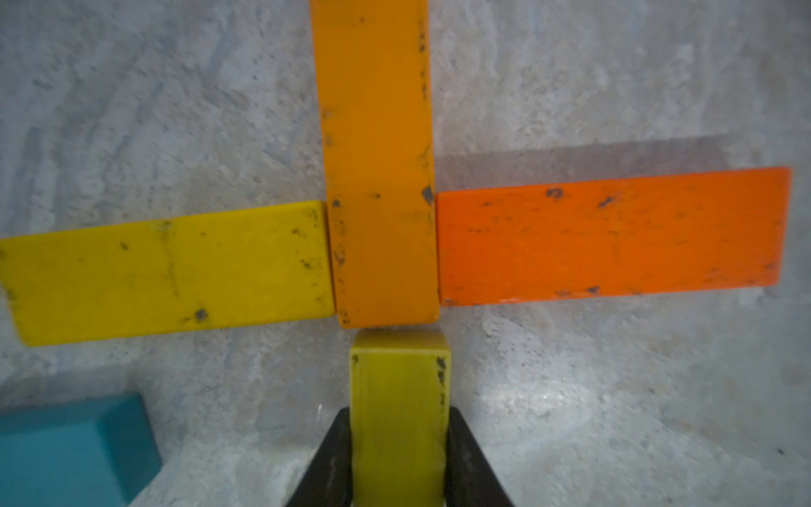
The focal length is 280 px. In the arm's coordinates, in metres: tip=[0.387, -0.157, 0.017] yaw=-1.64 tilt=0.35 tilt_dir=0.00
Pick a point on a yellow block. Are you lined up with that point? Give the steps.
Yellow block: at (397, 373)
Where the gripper would land: (400, 417)
Gap right in the image ≈ -0.001 m
Gap up in the image ≈ 0.023 m
Image right, in the arm's axes = (cos(yaw), sin(yaw)) = (cos(-1.64), sin(-1.64)) = (-0.069, -0.998)
Image up, in the arm's axes = (-sin(yaw), cos(yaw)) = (0.998, -0.069)
Move = gap right × image right + gap up × image up = -0.001 × (-0.069, -0.998) + 0.023 × (0.998, -0.069) = (0.023, -0.001) m
Target = tip + move = (0.387, -0.157) + (0.023, -0.001) = (0.410, -0.158) m
Length of the move = √(0.023² + (-0.001)²) = 0.023 m
Lined up (within 0.02 m)? 0.023 ≥ 0.02, so no
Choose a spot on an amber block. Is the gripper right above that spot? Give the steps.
Amber block: at (378, 154)
Where the gripper would land: (400, 417)
Gap right in the image ≈ -0.005 m
Gap up in the image ≈ 0.077 m
Image right, in the arm's axes = (cos(yaw), sin(yaw)) = (cos(-1.64), sin(-1.64)) = (-0.069, -0.998)
Image up, in the arm's axes = (-sin(yaw), cos(yaw)) = (0.998, -0.069)
Move = gap right × image right + gap up × image up = -0.005 × (-0.069, -0.998) + 0.077 × (0.998, -0.069) = (0.077, 0.000) m
Target = tip + move = (0.387, -0.157) + (0.077, 0.000) = (0.464, -0.157) m
Length of the move = √(0.077² + 0.000²) = 0.077 m
Lined up (within 0.02 m)? 0.077 ≥ 0.02, so no
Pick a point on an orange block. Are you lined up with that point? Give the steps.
Orange block: at (609, 236)
Where the gripper would land: (400, 417)
Gap right in the image ≈ 0.053 m
Gap up in the image ≈ 0.058 m
Image right, in the arm's axes = (cos(yaw), sin(yaw)) = (cos(-1.64), sin(-1.64)) = (-0.069, -0.998)
Image up, in the arm's axes = (-sin(yaw), cos(yaw)) = (0.998, -0.069)
Move = gap right × image right + gap up × image up = 0.053 × (-0.069, -0.998) + 0.058 × (0.998, -0.069) = (0.054, -0.057) m
Target = tip + move = (0.387, -0.157) + (0.054, -0.057) = (0.441, -0.214) m
Length of the move = √(0.054² + (-0.057)²) = 0.079 m
Lined up (within 0.02 m)? 0.079 ≥ 0.02, so no
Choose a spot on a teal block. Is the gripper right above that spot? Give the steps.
Teal block: at (66, 447)
Where the gripper would land: (400, 417)
Gap right in the image ≈ -0.098 m
Gap up in the image ≈ -0.001 m
Image right, in the arm's axes = (cos(yaw), sin(yaw)) = (cos(-1.64), sin(-1.64)) = (-0.069, -0.998)
Image up, in the arm's axes = (-sin(yaw), cos(yaw)) = (0.998, -0.069)
Move = gap right × image right + gap up × image up = -0.098 × (-0.069, -0.998) + (-0.001) × (0.998, -0.069) = (0.006, 0.098) m
Target = tip + move = (0.387, -0.157) + (0.006, 0.098) = (0.393, -0.059) m
Length of the move = √(0.006² + 0.098²) = 0.098 m
Lined up (within 0.02 m)? 0.098 ≥ 0.02, so no
